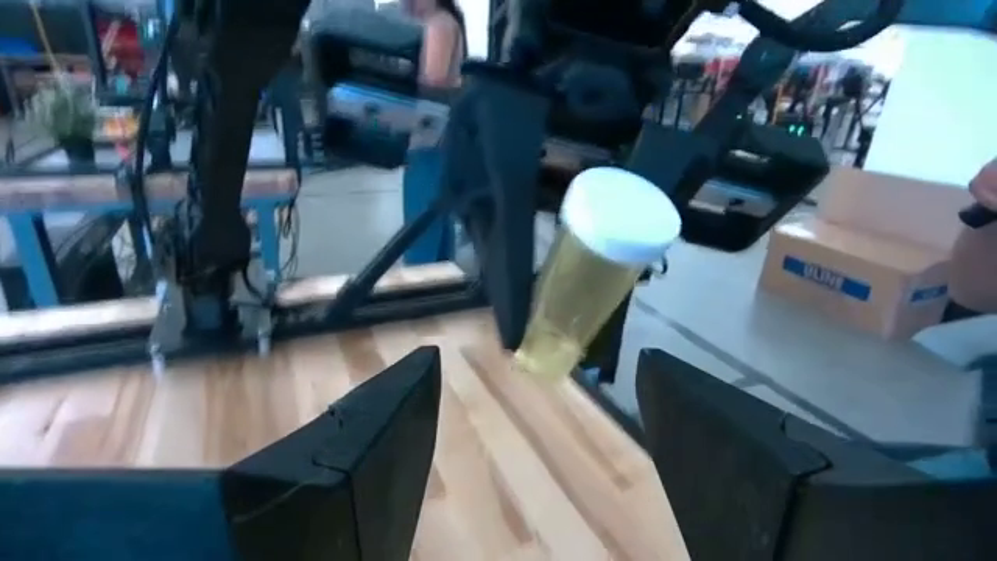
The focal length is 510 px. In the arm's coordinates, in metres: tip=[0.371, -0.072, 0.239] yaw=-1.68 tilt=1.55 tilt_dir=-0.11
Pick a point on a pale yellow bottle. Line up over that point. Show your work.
Pale yellow bottle: pixel (620, 220)
Where the gripper would land: below the image
Error right in the image ≈ 0.016 m
Error up in the image ≈ 0.019 m
Image right, in the arm's axes = (cos(yaw), sin(yaw)) = (cos(-1.68), sin(-1.68)) = (-0.109, -0.994)
Image up, in the arm's axes = (-sin(yaw), cos(yaw)) = (0.994, -0.109)
Move = error right × image right + error up × image up = 0.016 × (-0.109, -0.994) + 0.019 × (0.994, -0.109) = (0.017, -0.018) m
Target = tip + move = (0.371, -0.072) + (0.017, -0.018) = (0.388, -0.090) m
Distance to move = √(0.017² + (-0.018)²) = 0.025 m
Already lined up (within 0.02 m)? 0.025 ≥ 0.02, so no
